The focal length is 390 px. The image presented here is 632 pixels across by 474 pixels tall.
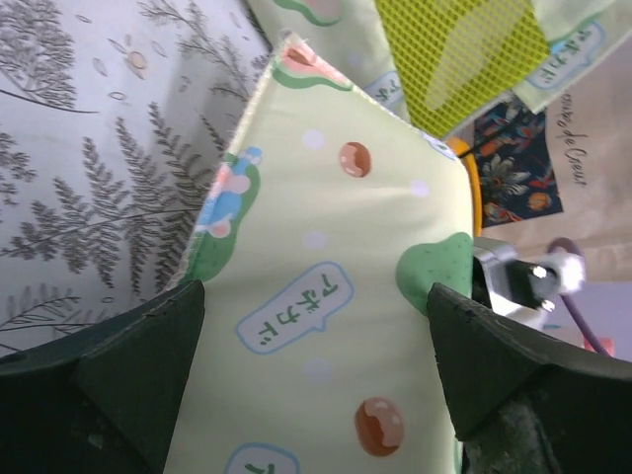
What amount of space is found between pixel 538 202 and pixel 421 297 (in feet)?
1.552

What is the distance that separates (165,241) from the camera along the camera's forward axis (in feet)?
0.600

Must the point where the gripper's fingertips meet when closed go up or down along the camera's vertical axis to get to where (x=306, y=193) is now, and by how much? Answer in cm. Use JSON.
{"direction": "up", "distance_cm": 3.9}

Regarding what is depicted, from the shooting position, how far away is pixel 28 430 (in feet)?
0.199

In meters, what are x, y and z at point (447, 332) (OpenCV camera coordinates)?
(0.042, 0.030, 0.124)

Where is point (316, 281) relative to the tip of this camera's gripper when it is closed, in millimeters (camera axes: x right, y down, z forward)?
(2, -3, 0)

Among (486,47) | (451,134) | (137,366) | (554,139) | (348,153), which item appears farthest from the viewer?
(554,139)

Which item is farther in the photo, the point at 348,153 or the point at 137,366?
the point at 348,153

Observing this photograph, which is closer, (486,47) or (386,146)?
(386,146)

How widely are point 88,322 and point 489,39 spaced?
26.9 centimetres

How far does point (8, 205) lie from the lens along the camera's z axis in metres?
0.133

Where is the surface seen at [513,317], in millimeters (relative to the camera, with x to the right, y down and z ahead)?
(102, 40, 197)

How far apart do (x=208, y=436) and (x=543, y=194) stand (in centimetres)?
55.1

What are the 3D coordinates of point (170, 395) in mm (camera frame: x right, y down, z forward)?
(-44, 47, 115)

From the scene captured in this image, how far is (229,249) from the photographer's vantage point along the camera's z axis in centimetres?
14.4

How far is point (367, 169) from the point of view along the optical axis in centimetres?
17.2

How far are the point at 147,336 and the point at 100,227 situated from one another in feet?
0.262

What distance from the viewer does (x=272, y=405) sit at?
134 mm

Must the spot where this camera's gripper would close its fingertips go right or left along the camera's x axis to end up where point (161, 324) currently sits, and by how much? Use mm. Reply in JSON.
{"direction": "left", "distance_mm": 42}

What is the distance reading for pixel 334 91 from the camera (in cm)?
17.9

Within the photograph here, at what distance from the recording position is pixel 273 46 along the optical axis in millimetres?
244

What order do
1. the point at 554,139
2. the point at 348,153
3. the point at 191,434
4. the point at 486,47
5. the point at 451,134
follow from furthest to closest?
the point at 554,139
the point at 451,134
the point at 486,47
the point at 348,153
the point at 191,434

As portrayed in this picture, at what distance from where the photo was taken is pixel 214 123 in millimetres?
210

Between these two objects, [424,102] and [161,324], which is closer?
[161,324]

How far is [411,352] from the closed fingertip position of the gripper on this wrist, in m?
0.046

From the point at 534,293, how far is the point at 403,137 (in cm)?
10.4

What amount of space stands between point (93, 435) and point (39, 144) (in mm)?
114
